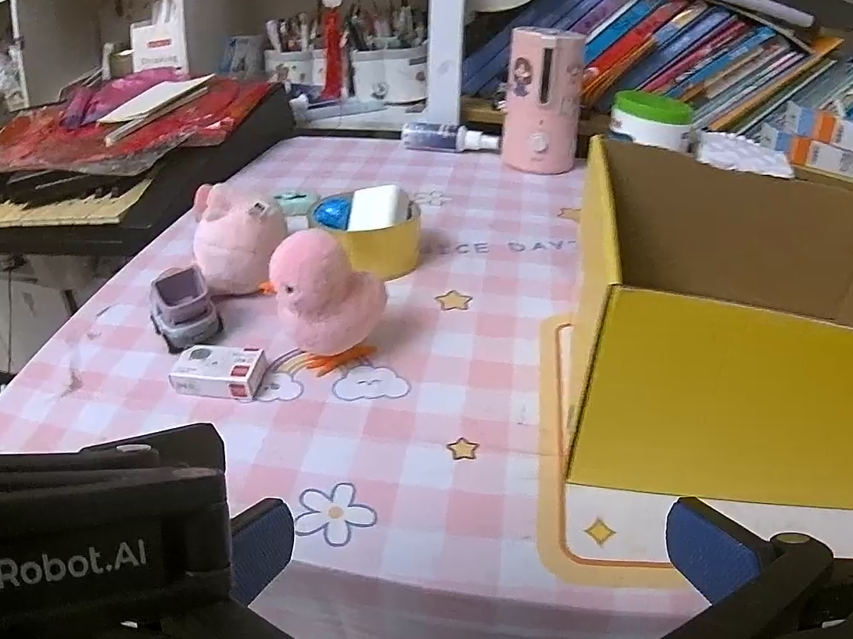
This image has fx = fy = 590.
Input: Sliding the pink plush chick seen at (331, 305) straight sideways in the image until it meets the pink cylinder seen at (547, 58), which direction would it travel: right or left?
Output: right
Input: Seen from in front of a backlit sign showing this photo, does the pink plush chick appear to the left or right of the pink cylinder seen at (547, 58)?
Output: left
